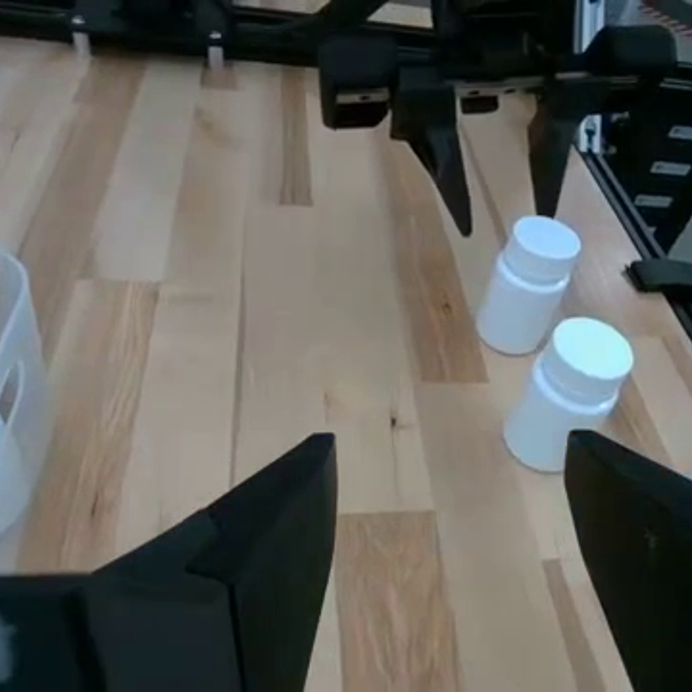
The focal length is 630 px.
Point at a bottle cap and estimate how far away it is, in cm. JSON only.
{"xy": [544, 243], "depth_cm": 31.3}
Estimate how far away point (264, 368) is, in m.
0.318
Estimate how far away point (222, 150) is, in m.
0.448
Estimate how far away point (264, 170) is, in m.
0.440
